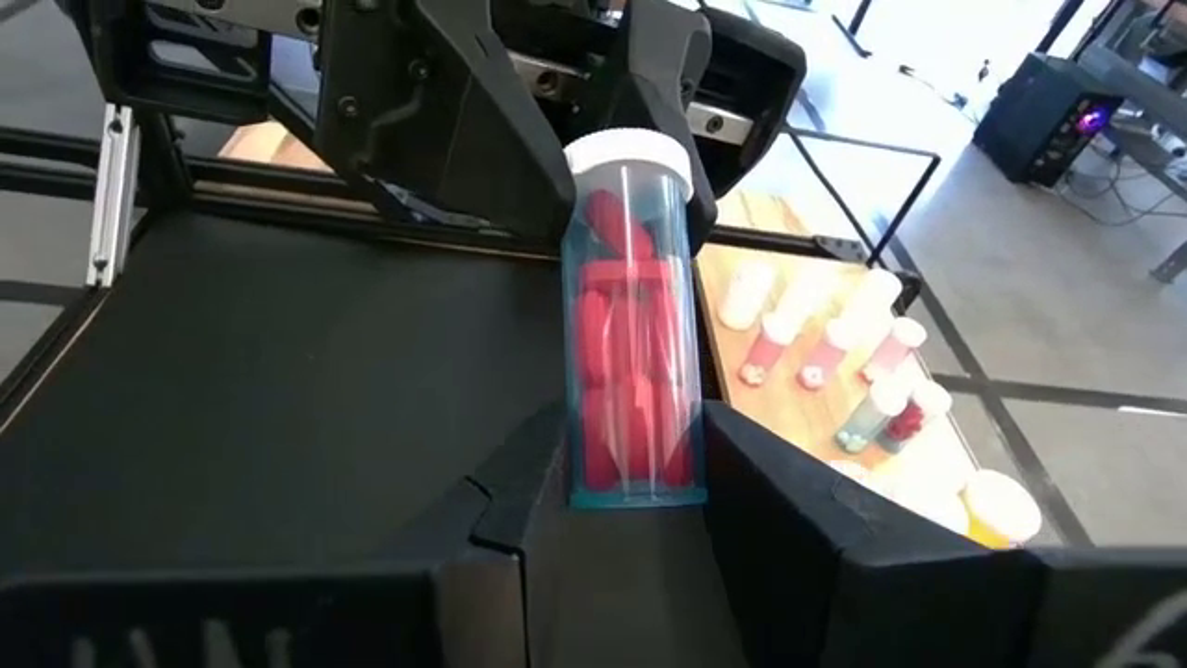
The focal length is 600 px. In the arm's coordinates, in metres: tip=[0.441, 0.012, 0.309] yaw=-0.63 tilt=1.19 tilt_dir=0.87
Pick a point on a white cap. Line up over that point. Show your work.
White cap: at (624, 145)
Spot straight below the gripper: (649, 430)
Error right in the picture ≈ -0.011 m
Error up in the picture ≈ 0.037 m
Picture right, in the arm's axes = (cos(yaw), sin(yaw)) = (cos(-0.63), sin(-0.63)) = (0.808, -0.589)
Picture up, in the arm's axes = (-sin(yaw), cos(yaw)) = (0.589, 0.808)
Move = error right · picture right + error up · picture up = -0.011 · (0.808, -0.589) + 0.037 · (0.589, 0.808) = (0.013, 0.036) m
Target = tip + move = (0.441, 0.012) + (0.013, 0.036) = (0.454, 0.048) m
Distance to move = √(0.013² + 0.036²) = 0.038 m
Lined up to begin with (within 0.02 m)? 0.038 ≥ 0.02, so no
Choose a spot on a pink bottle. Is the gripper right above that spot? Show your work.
Pink bottle: at (835, 344)
Spot straight below the gripper: (649, 430)
Error right in the picture ≈ 0.215 m
Error up in the picture ≈ 0.264 m
Picture right, in the arm's axes = (cos(yaw), sin(yaw)) = (cos(-0.63), sin(-0.63)) = (0.808, -0.589)
Picture up, in the arm's axes = (-sin(yaw), cos(yaw)) = (0.589, 0.808)
Move = error right · picture right + error up · picture up = 0.215 · (0.808, -0.589) + 0.264 · (0.589, 0.808) = (0.329, 0.087) m
Target = tip + move = (0.441, 0.012) + (0.329, 0.087) = (0.770, 0.099) m
Distance to move = √(0.329² + 0.087²) = 0.340 m
Lined up (within 0.02 m)? 0.340 ≥ 0.02, so no
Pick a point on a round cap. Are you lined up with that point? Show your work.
Round cap: at (998, 500)
Spot straight below the gripper: (649, 430)
Error right in the picture ≈ 0.284 m
Error up in the picture ≈ 0.134 m (as if seen from straight overhead; perspective puts the point's pixel below the landing spot)
Picture right, in the arm's axes = (cos(yaw), sin(yaw)) = (cos(-0.63), sin(-0.63)) = (0.808, -0.589)
Picture up, in the arm's axes = (-sin(yaw), cos(yaw)) = (0.589, 0.808)
Move = error right · picture right + error up · picture up = 0.284 · (0.808, -0.589) + 0.134 · (0.589, 0.808) = (0.308, -0.059) m
Target = tip + move = (0.441, 0.012) + (0.308, -0.059) = (0.749, -0.047) m
Distance to move = √(0.308² + (-0.059)²) = 0.314 m
Lined up (within 0.02 m)? 0.314 ≥ 0.02, so no
